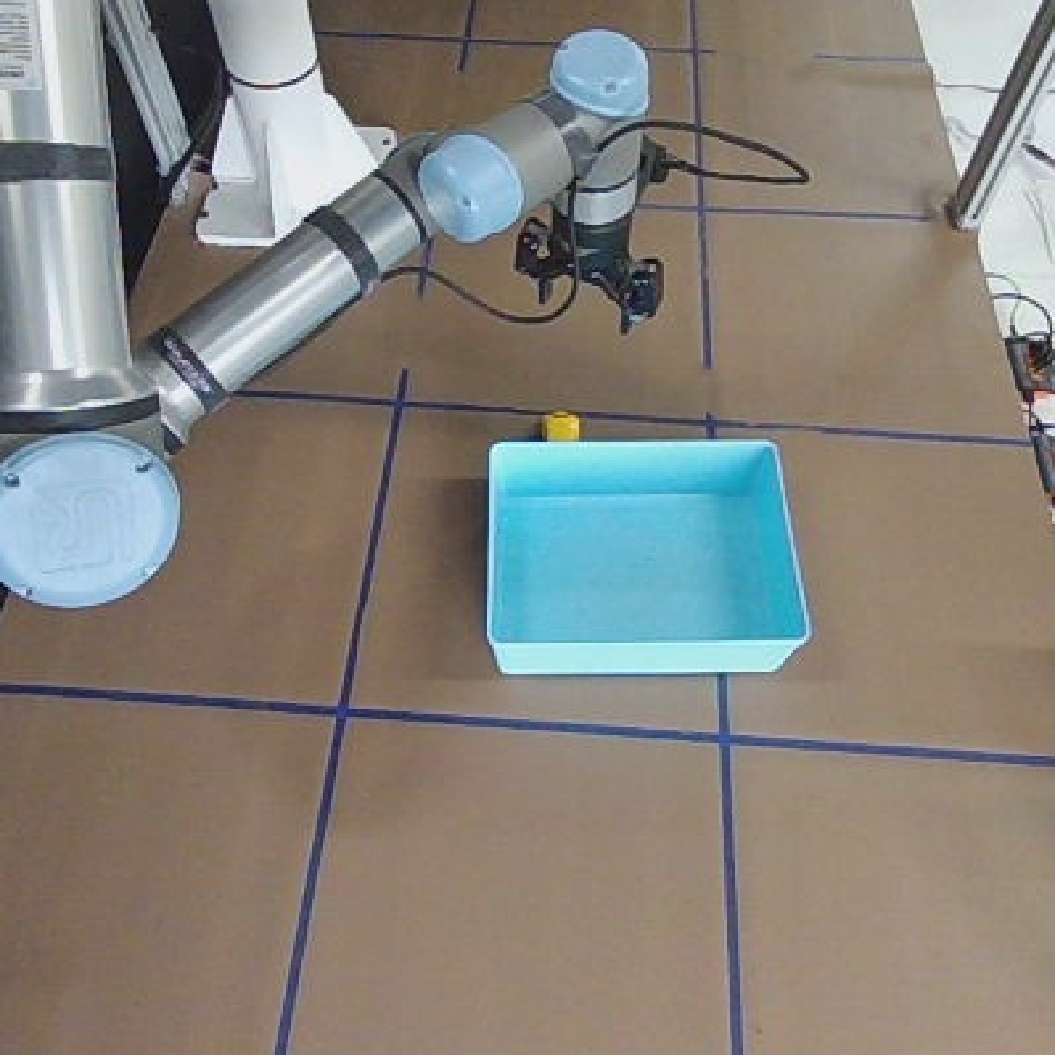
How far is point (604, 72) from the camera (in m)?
0.73
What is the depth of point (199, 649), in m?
1.06
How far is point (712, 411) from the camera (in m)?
1.25
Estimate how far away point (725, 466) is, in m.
1.14
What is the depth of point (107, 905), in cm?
91.8
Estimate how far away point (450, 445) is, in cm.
121.9
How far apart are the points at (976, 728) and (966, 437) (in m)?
0.38
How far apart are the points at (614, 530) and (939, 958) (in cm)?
52.4
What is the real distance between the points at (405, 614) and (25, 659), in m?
0.41
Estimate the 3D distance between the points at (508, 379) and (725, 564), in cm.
36.8
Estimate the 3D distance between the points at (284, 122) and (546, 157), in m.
0.72
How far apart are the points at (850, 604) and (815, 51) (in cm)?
105.8
